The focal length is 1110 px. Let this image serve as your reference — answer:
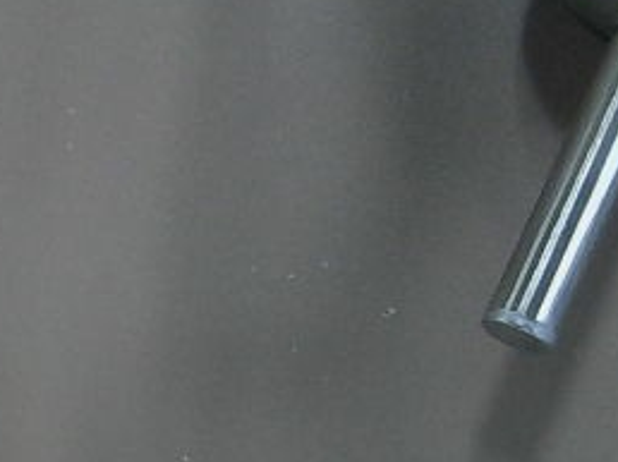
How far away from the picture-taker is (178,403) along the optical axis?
34.8cm

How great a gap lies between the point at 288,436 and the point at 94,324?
73mm

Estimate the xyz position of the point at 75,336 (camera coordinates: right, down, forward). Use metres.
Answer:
(-0.076, 0.034, 0.356)

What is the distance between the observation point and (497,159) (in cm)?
35.8

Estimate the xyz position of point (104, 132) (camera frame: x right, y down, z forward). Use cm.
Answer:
(-6.9, -3.3, 37.1)

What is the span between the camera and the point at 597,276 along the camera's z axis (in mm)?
348

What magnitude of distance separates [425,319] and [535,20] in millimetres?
101

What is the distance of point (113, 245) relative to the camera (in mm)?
362

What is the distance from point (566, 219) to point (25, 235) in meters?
0.174

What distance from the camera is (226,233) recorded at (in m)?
0.360

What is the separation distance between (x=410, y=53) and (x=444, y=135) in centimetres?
2.9

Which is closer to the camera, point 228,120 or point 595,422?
point 595,422

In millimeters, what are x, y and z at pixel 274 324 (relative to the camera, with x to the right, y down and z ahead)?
(-11, 30, 351)

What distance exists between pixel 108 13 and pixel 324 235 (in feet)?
0.355

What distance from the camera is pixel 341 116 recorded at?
366 millimetres

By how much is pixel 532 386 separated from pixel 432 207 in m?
0.063

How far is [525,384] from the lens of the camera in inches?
13.44

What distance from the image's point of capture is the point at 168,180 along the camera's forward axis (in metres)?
0.366

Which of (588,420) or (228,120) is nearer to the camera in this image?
(588,420)

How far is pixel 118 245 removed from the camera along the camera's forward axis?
1.187ft

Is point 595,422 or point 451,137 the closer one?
point 595,422
